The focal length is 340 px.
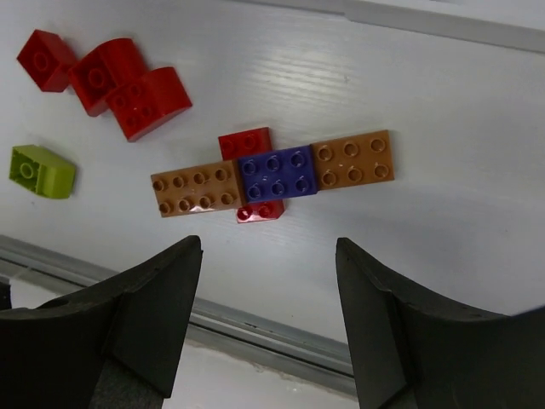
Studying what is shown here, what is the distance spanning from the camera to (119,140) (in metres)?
0.272

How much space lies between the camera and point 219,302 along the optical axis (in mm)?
290

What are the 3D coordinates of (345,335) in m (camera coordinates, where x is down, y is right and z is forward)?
(0.106, 0.052, 0.264)

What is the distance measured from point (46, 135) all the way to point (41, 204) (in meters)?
0.069

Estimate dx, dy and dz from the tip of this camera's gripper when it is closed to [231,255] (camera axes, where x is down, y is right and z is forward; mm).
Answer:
(24, -34, 124)

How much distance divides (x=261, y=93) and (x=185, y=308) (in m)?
0.158

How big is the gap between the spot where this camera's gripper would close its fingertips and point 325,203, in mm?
100

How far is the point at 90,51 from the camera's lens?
0.846 feet

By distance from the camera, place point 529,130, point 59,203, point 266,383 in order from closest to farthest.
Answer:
point 529,130
point 266,383
point 59,203

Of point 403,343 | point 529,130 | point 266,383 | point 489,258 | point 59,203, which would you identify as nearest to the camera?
point 403,343

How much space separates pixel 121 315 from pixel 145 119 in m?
0.196

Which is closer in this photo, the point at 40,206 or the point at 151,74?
the point at 151,74

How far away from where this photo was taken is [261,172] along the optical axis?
0.216 meters

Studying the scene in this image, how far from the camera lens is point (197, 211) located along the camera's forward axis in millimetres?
226

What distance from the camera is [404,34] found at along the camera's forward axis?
19.8 centimetres

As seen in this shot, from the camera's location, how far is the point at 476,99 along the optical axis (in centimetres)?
19.7

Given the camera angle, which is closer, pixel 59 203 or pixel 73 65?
pixel 73 65

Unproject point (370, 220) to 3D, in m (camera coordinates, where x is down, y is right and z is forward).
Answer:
(0.013, 0.063, 0.234)

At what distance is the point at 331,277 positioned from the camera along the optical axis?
25.4 centimetres

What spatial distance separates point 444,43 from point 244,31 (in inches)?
4.92

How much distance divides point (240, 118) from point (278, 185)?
61 millimetres

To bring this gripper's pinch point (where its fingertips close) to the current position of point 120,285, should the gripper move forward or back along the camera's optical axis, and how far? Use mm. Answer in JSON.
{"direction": "back", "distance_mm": 60}

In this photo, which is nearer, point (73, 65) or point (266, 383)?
point (73, 65)

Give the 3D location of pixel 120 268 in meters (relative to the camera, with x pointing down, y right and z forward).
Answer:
(0.062, -0.149, 0.311)

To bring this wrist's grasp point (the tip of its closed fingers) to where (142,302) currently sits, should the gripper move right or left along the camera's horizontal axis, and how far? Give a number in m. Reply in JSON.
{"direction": "left", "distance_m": 0.031}

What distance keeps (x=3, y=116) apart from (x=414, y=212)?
1.176 feet

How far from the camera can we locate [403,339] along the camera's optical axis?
69 millimetres
